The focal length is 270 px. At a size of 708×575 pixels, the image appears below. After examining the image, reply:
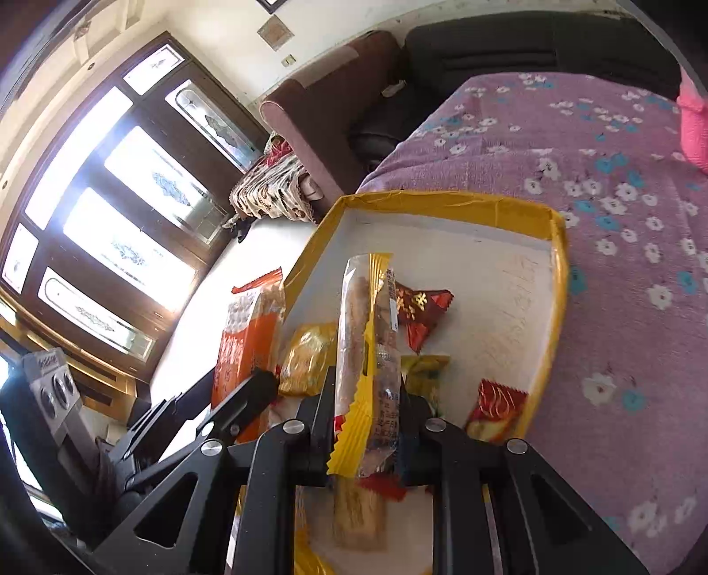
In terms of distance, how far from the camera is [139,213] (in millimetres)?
1924

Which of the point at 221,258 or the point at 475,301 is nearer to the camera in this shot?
the point at 475,301

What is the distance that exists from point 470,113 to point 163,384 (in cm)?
310.3

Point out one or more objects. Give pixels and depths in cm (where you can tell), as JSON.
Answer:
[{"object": "small red-and-yellow packet", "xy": [495, 409], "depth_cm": 14.7}, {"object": "yellow-rimmed tray", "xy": [447, 199], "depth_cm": 21.5}, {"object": "red wrapped sweet", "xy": [422, 309], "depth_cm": 19.1}, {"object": "purple flowered cloth", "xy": [619, 146]}, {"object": "yellow cracker packet", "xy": [369, 354], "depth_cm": 7.6}]

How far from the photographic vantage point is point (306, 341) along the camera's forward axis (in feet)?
0.754

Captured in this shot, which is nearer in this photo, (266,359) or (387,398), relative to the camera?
(387,398)

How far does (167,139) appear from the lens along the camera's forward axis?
186.6cm

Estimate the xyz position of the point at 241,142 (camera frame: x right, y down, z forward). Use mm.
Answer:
(-1364, -1858, 2496)

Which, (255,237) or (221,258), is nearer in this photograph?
(255,237)

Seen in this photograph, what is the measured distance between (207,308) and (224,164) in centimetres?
158.6

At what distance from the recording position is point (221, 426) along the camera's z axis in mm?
104

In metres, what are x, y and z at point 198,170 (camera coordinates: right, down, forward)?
(-1.723, -1.430, 2.261)

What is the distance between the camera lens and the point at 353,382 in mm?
75

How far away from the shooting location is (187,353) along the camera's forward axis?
2.086m

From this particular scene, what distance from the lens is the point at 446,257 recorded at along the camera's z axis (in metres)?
0.228

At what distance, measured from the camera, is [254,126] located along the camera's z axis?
250.4 centimetres

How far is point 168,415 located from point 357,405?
0.157 meters

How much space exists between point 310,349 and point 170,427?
12.9 centimetres
